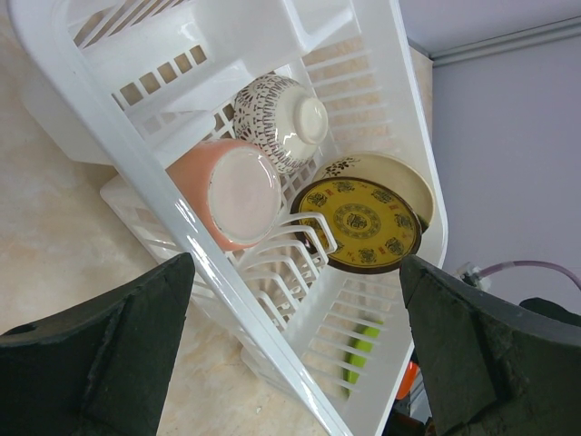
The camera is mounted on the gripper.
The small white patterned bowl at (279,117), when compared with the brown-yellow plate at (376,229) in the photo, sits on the left.
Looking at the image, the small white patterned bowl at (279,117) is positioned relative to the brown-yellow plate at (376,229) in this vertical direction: up.
